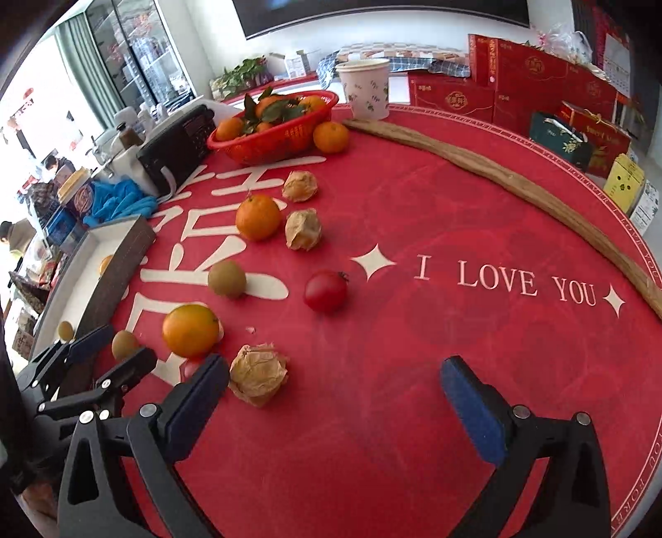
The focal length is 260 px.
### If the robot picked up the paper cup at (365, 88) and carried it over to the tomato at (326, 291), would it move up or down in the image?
down

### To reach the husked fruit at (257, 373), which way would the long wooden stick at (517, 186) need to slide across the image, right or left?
left

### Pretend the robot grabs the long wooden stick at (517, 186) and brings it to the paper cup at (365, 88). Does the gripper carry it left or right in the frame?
left

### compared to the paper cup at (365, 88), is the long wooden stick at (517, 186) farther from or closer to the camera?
closer

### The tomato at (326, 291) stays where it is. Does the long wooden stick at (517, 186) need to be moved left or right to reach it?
left

